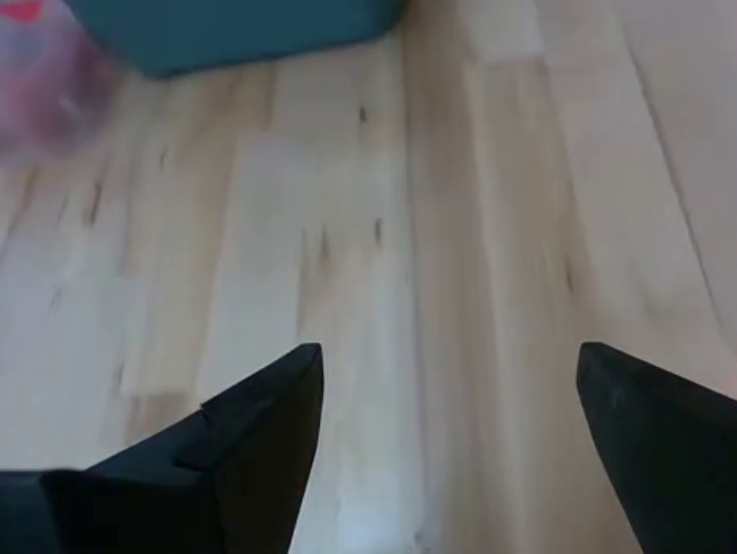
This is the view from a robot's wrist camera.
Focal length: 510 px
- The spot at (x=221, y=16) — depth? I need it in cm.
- 28.6 centimetres
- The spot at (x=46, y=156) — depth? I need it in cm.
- 32.5 centimetres
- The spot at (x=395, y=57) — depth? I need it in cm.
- 30.2 centimetres
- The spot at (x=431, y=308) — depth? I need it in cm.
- 22.5 centimetres
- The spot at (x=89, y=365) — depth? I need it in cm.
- 24.9 centimetres
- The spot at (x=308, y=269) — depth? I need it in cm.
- 24.8 centimetres
